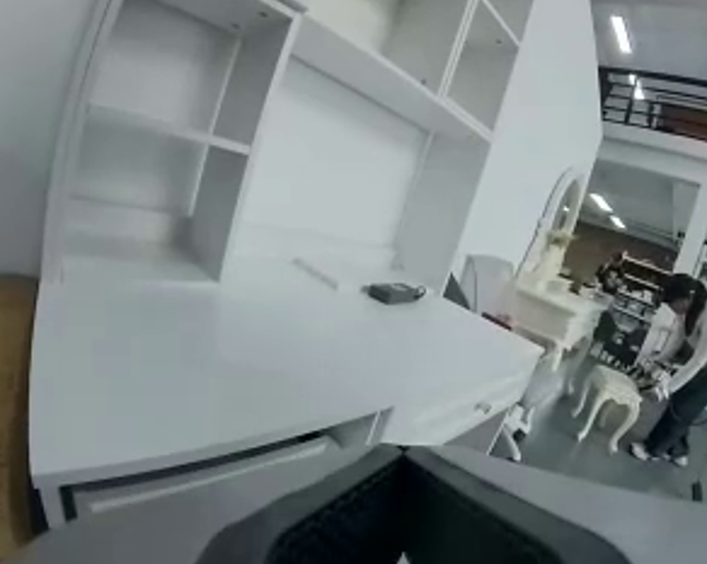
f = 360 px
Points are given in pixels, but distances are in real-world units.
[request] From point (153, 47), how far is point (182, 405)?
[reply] The distance from point (153, 47) to point (182, 405) is 68.2 centimetres.
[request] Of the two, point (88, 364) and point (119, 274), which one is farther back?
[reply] Looking at point (88, 364) and point (119, 274), the one further back is point (119, 274).
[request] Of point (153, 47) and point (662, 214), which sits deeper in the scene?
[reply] Of point (153, 47) and point (662, 214), the camera is farther from point (662, 214).
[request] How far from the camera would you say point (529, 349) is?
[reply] From the look of it, point (529, 349) is 85.5 centimetres from the camera.
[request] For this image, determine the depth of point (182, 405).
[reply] Relative to the camera, point (182, 405) sits at a depth of 34.7 centimetres.
